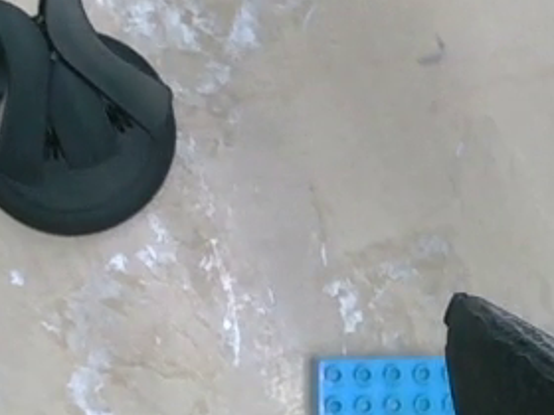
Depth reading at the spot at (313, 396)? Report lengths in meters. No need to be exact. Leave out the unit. 0.47
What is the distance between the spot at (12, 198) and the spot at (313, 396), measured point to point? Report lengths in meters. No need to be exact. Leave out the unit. 0.19
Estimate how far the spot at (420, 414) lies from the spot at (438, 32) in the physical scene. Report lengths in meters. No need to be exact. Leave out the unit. 0.21
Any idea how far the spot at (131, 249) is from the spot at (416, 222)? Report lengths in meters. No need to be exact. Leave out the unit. 0.16
